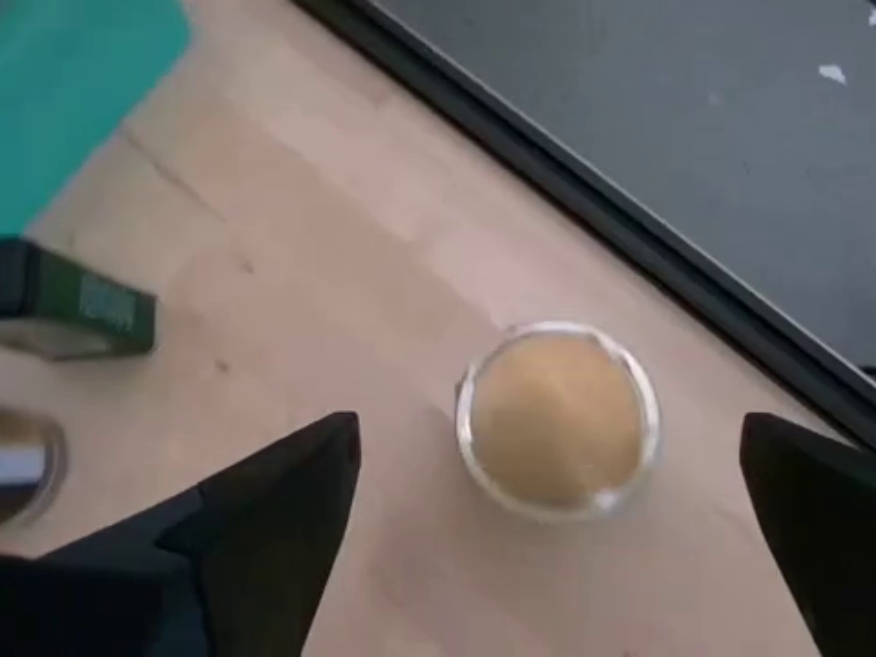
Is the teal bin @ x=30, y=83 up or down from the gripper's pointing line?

Up.

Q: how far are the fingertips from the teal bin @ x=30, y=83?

Approximately 0.302 metres.

